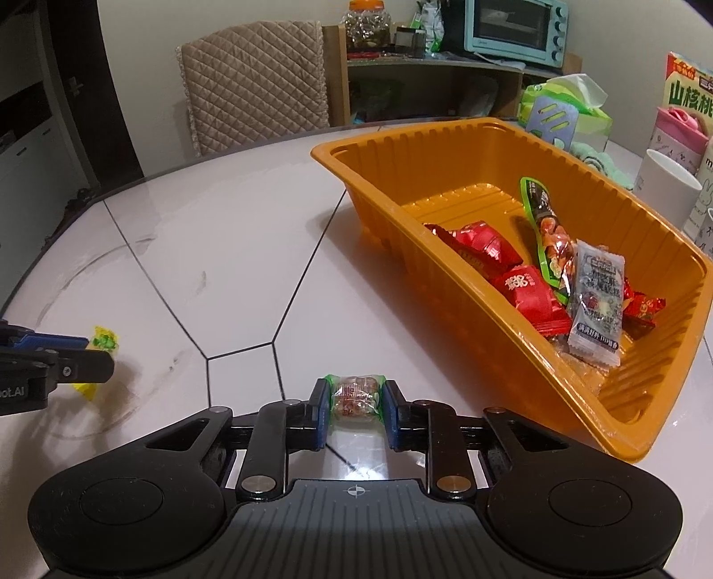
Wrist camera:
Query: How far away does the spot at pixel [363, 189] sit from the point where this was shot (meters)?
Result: 0.187 meters
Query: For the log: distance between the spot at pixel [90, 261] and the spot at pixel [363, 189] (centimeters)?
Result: 31.2 centimeters
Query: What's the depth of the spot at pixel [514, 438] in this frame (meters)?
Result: 0.070 meters
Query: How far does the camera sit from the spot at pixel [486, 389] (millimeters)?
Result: 174 millimeters
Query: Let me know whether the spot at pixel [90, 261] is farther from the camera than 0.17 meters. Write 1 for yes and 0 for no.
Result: 1
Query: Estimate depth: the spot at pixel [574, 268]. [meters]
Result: 0.192 meters
